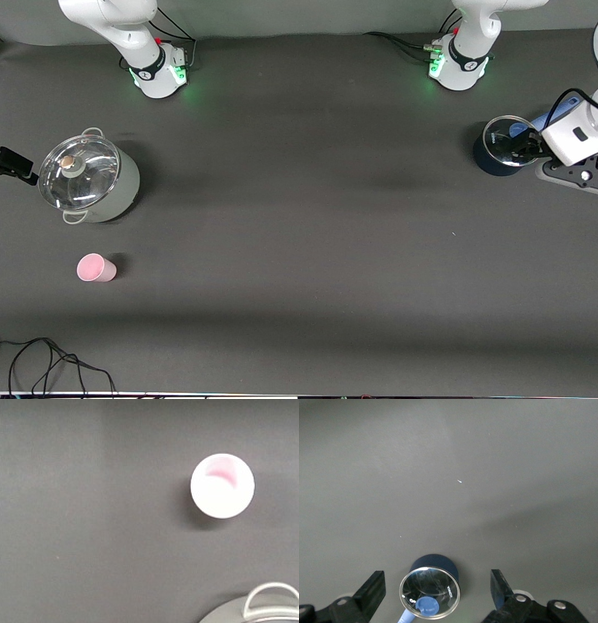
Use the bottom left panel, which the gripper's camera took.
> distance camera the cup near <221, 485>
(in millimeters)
~553 mm
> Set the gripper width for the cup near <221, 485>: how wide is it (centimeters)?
~8.3 cm
